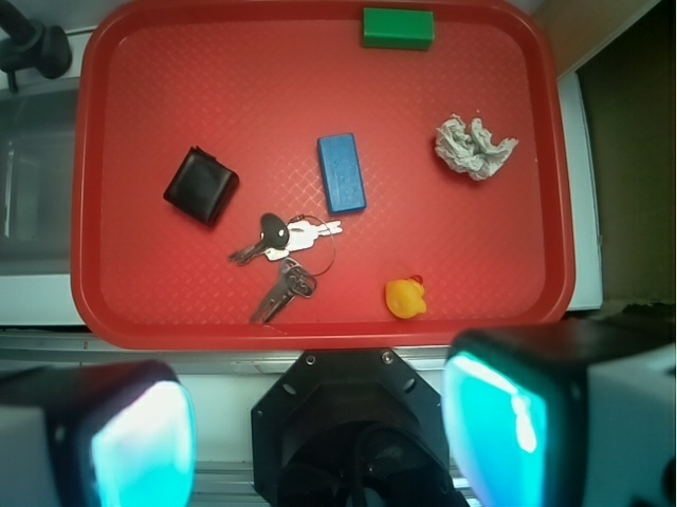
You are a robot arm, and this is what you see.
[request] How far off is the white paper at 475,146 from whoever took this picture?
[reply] Approximately 26.8 centimeters
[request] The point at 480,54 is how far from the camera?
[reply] Approximately 30.4 centimeters
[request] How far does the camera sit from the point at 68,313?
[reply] Approximately 29.0 centimeters
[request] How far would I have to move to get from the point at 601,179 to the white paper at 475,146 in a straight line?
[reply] Approximately 13.4 centimeters
